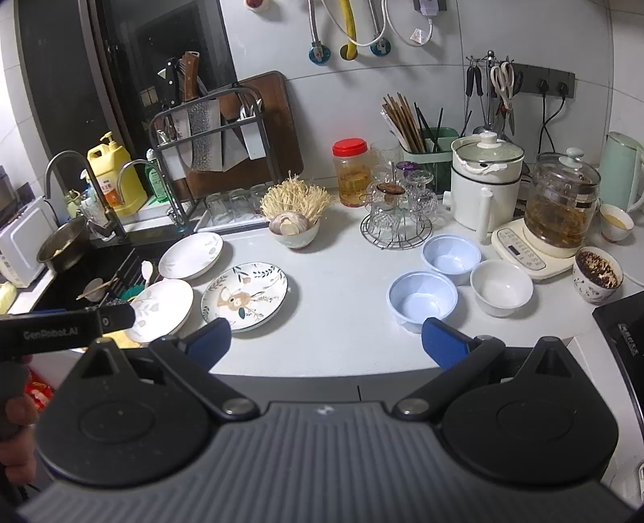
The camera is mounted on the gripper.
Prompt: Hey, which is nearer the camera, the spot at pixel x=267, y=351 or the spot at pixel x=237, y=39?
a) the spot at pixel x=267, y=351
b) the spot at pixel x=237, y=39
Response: a

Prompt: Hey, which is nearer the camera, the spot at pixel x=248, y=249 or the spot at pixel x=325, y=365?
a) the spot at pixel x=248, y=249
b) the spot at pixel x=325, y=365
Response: b

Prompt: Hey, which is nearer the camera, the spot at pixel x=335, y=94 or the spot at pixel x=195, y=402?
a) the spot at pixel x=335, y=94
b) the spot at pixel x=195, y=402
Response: b

